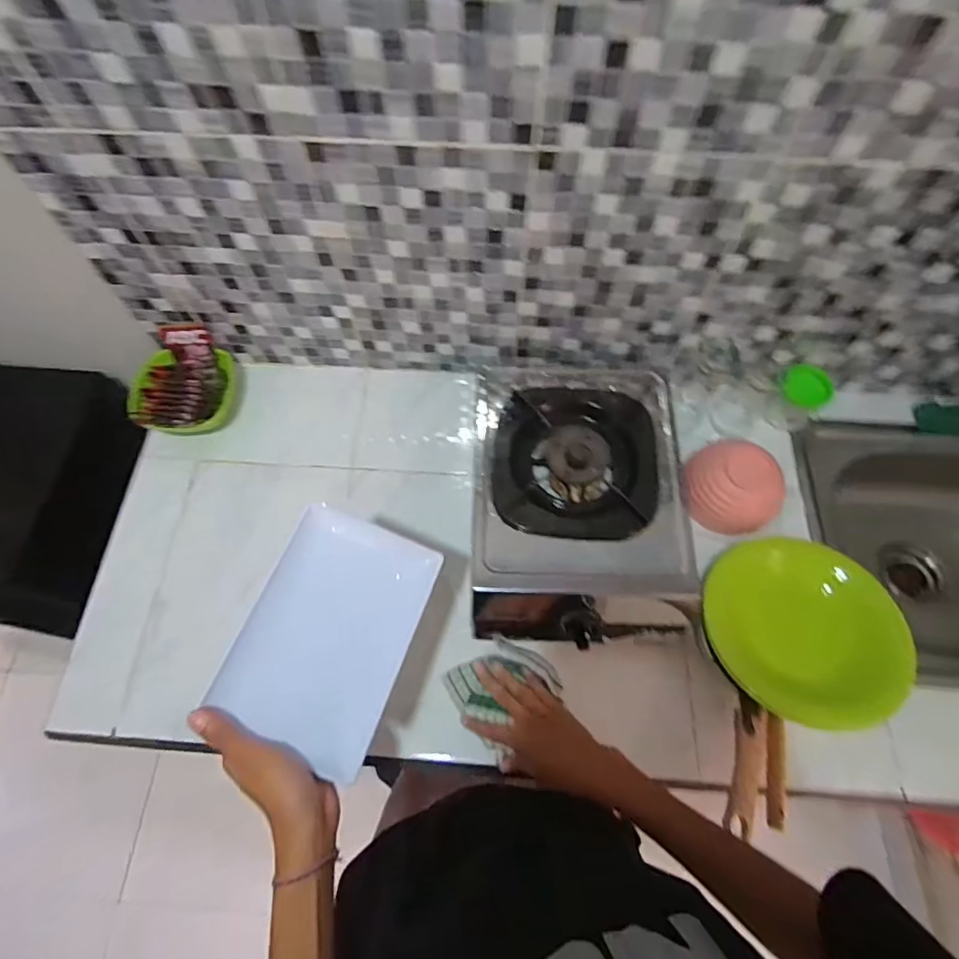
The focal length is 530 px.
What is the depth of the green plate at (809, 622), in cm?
65.1
